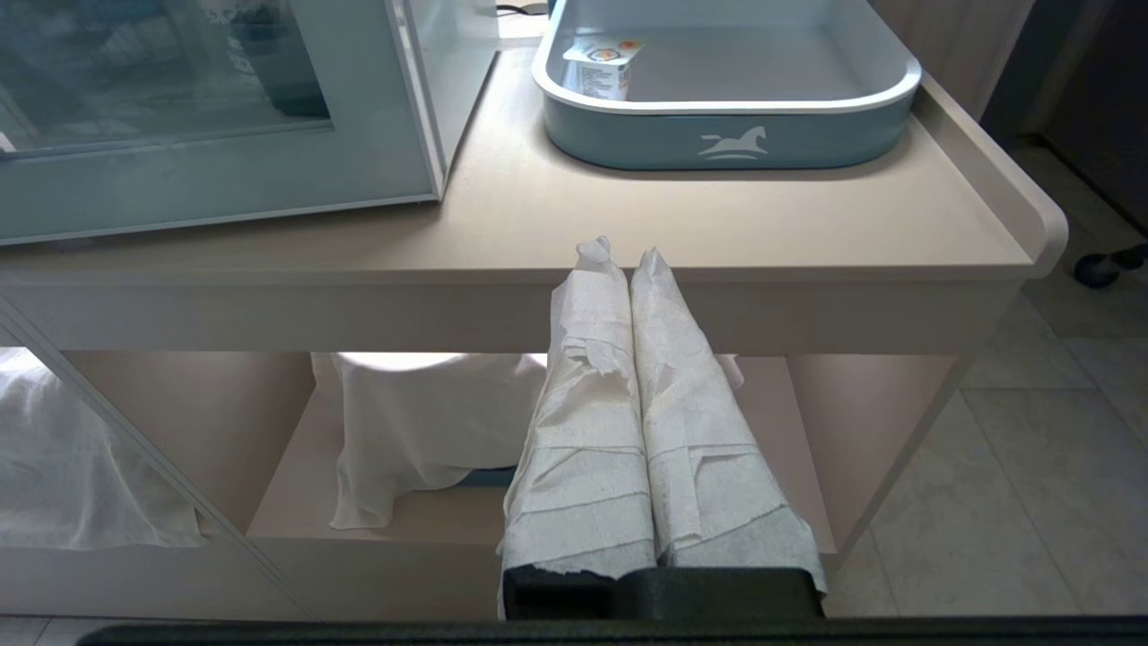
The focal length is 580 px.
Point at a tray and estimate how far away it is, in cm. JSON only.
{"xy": [775, 82], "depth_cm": 63.9}
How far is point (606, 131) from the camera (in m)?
0.50
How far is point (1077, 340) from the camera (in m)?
1.52
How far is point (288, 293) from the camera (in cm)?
46.1
